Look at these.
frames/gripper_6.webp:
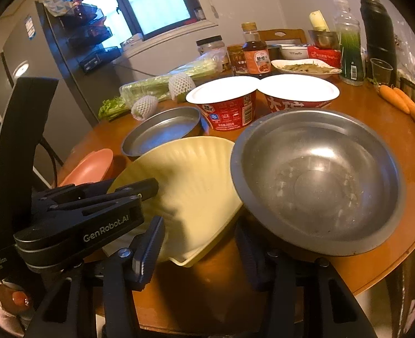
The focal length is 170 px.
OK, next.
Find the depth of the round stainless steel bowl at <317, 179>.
13.4 cm.
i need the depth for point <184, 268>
11.5 cm.
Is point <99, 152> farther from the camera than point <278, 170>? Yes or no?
Yes.
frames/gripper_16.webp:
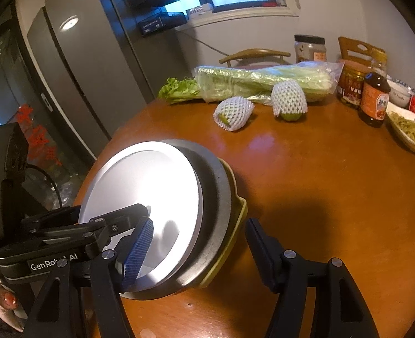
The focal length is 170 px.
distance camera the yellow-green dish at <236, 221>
10.9 cm.
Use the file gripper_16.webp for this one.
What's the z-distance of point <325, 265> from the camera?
6.4 cm.
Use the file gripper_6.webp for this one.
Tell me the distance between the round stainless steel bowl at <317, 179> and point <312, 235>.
5.5 cm.
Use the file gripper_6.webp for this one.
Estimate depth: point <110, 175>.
21.0 cm.
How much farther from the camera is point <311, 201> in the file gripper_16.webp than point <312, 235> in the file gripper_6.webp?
5.9 cm.
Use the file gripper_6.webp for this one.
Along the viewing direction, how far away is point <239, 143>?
13.4 cm.
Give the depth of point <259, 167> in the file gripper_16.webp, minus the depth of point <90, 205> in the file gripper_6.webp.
13.0 cm.
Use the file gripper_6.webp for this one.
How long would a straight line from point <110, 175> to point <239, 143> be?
17.9 cm.
